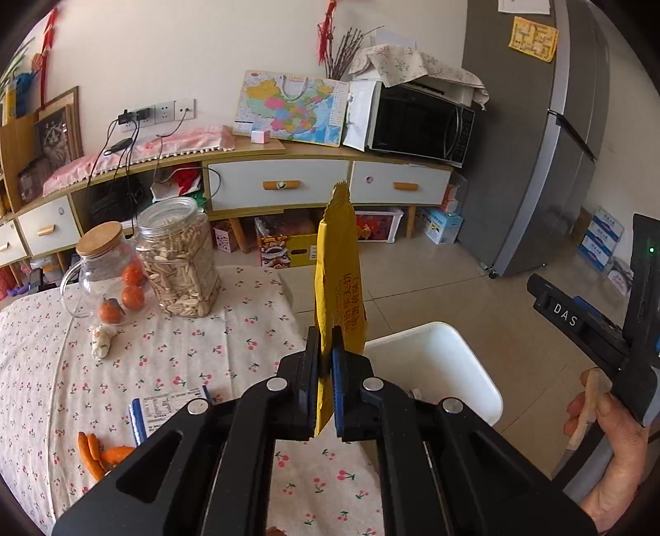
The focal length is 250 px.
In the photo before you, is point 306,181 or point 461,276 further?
point 461,276

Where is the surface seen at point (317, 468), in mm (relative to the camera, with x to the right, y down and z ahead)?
(-8, 201, 204)

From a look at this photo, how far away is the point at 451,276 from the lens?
100.3cm

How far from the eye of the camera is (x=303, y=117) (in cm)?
83.6

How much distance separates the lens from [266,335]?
1.082ft

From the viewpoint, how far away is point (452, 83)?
69.4 cm

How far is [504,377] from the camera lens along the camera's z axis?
2.044 feet

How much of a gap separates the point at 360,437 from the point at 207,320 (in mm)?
323

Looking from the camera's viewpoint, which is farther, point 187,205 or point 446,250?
point 446,250

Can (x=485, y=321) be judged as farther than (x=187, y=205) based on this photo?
Yes

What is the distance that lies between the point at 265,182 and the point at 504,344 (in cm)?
101.7

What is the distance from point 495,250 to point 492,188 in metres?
0.281

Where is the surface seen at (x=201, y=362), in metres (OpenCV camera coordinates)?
(-0.155, 0.113, 0.280)

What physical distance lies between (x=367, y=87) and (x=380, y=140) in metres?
0.200

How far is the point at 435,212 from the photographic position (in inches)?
45.79

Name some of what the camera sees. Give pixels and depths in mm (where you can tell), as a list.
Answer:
- grey fridge (528, 165): 705 mm
- table (173, 342): 293 mm
- yellow wrapper (339, 264)
- seed jar (180, 260): 272 mm
- microwave (421, 124): 743 mm

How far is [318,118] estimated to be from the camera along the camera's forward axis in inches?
33.25

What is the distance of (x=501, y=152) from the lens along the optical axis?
2.685 feet
